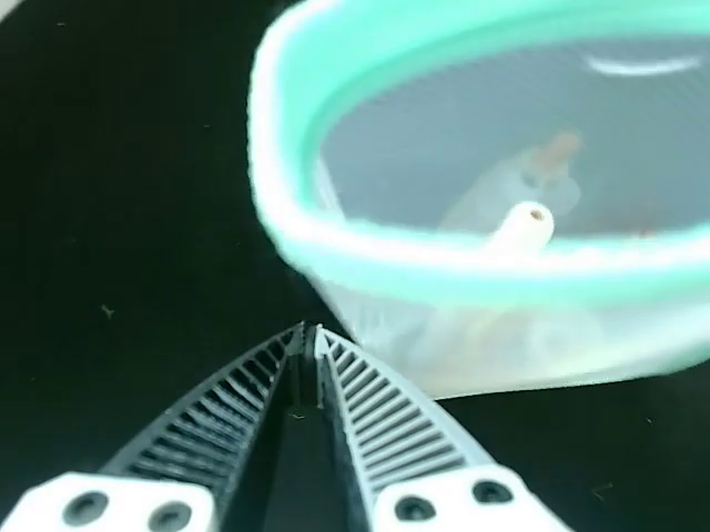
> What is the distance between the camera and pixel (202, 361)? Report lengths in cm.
Estimated at 26.2 cm.
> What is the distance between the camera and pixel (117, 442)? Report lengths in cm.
Estimated at 26.6 cm.
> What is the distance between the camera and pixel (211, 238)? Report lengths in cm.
Estimated at 26.7 cm.
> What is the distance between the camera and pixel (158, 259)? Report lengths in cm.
Estimated at 27.0 cm.
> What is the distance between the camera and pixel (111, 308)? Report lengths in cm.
Estimated at 27.1 cm.
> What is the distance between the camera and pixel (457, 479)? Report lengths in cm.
Estimated at 7.7 cm.
